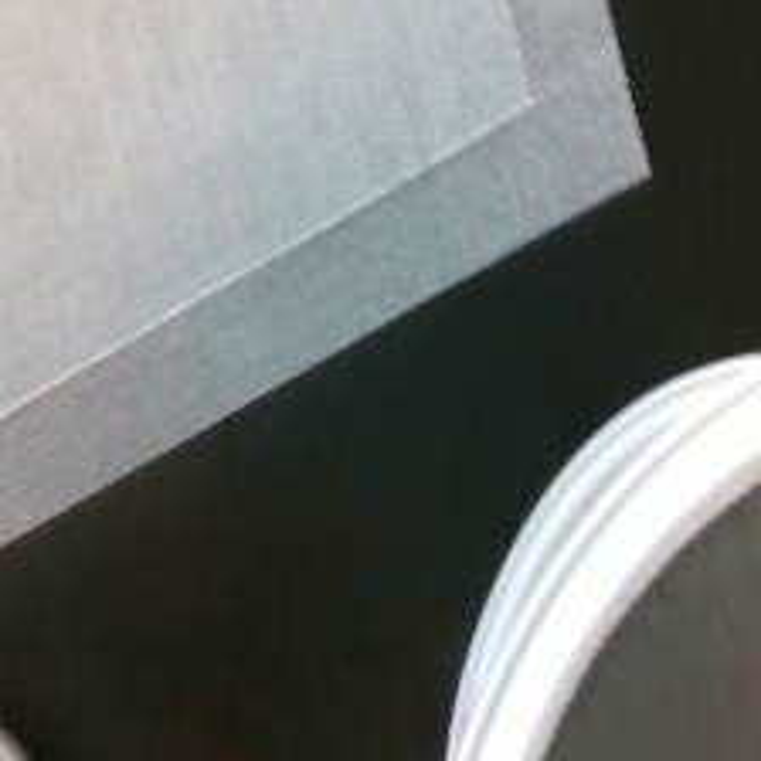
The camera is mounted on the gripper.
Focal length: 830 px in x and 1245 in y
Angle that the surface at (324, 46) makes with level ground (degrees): 1
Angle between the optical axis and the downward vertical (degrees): 8
